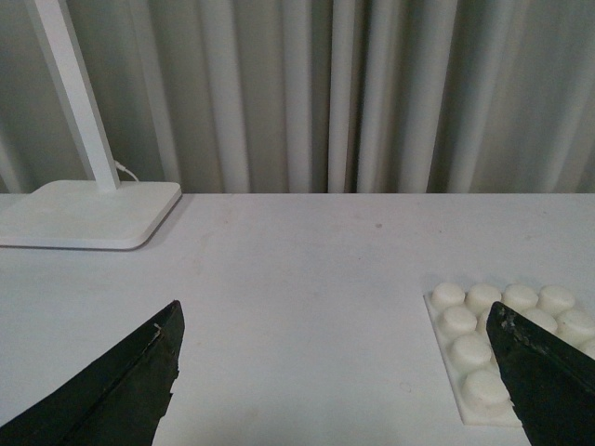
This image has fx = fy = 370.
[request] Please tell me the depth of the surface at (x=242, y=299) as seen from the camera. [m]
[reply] 0.365 metres.
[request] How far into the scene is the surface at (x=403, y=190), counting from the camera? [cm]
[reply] 58.2 centimetres.
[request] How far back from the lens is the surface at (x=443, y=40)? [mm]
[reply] 458 millimetres.
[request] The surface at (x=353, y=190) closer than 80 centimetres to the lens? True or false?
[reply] True.
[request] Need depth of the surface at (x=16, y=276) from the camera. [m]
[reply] 0.393 metres.
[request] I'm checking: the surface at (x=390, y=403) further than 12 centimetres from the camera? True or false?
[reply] True.
